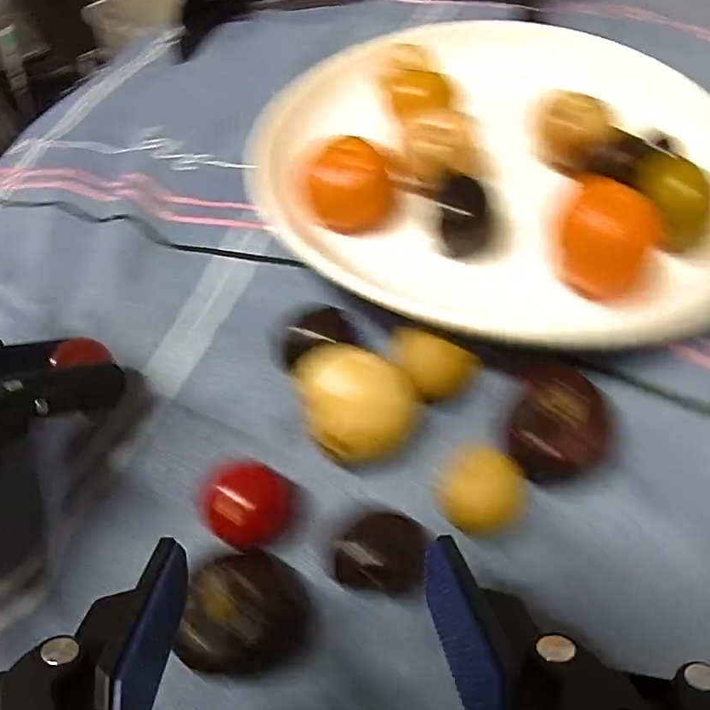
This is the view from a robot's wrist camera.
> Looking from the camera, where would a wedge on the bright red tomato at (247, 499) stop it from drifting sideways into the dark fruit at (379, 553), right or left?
right
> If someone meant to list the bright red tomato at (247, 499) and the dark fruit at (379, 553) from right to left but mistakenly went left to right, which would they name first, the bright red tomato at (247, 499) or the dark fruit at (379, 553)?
the bright red tomato
